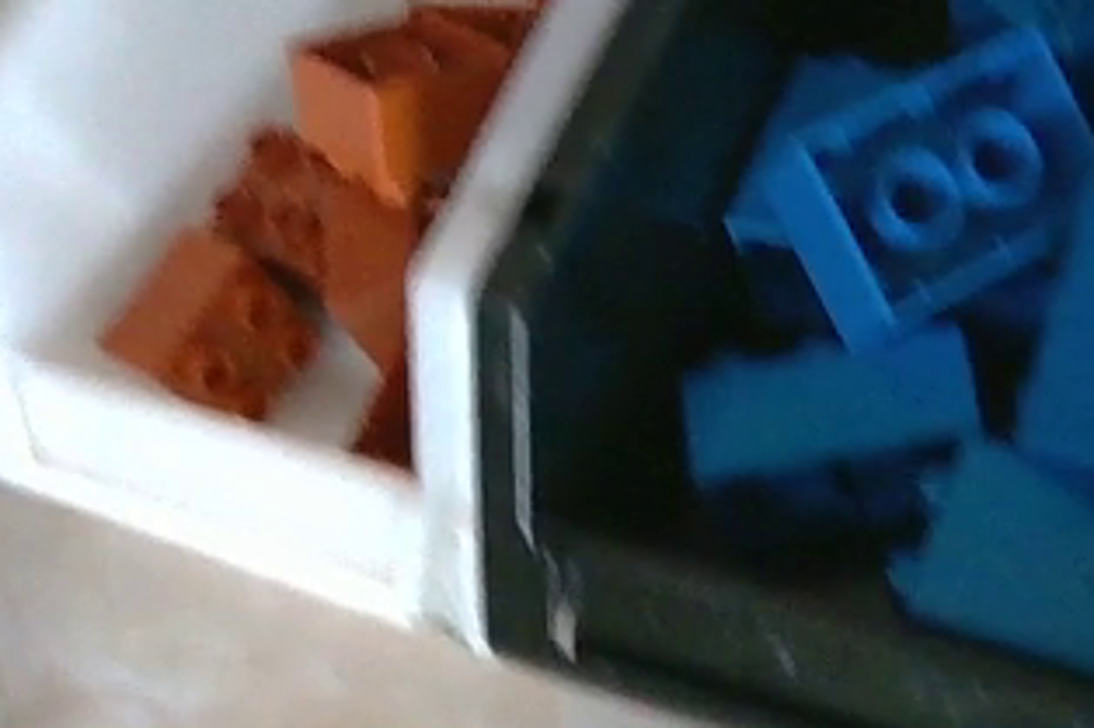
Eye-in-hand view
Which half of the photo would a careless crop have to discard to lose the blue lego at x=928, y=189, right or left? Right.
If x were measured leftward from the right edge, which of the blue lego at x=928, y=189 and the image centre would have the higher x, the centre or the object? The centre.
